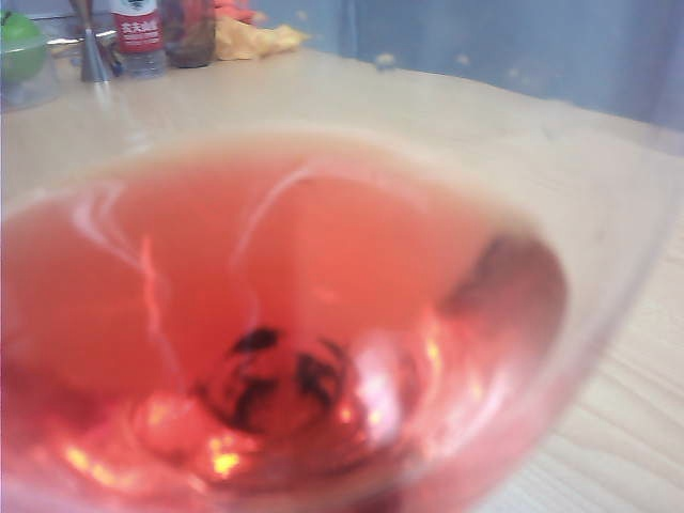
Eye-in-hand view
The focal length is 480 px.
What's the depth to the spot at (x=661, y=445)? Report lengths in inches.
8.1 in
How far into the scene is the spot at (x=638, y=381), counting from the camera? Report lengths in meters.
0.237 m
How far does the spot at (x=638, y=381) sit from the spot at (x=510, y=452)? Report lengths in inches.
3.4 in
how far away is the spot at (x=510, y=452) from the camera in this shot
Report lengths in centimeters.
19.9 cm
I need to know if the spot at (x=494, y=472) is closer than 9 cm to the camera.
nope
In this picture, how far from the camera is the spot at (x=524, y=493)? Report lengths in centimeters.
18.4 cm
